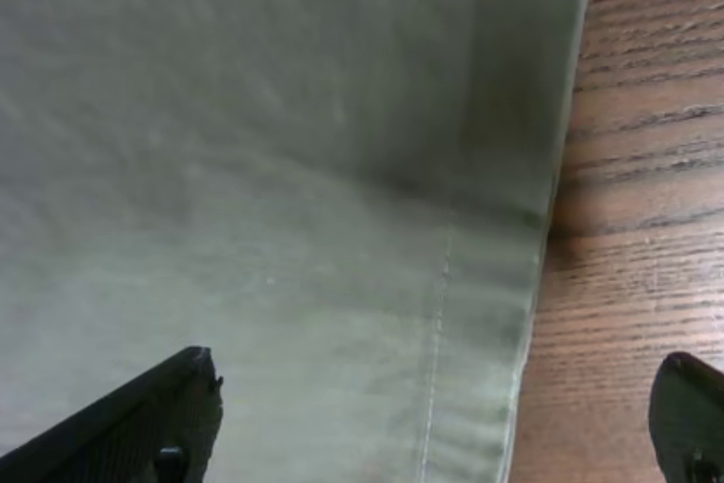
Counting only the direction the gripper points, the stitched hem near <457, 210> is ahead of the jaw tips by 0.032 m.
